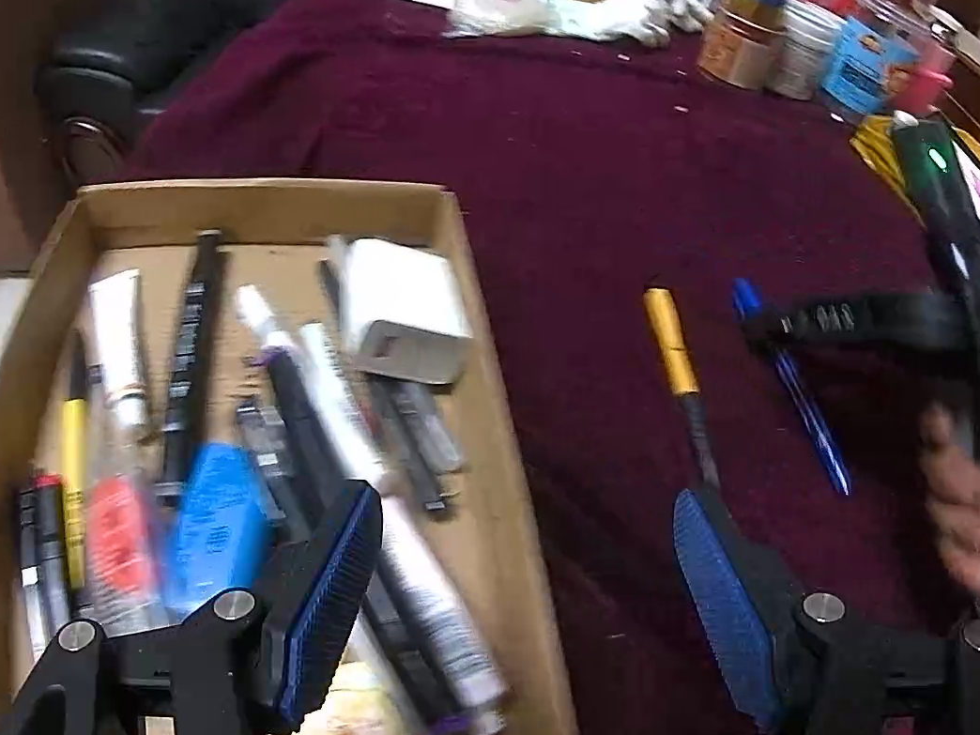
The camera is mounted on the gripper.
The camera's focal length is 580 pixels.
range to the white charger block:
227 mm
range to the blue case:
160 mm
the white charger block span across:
54 mm
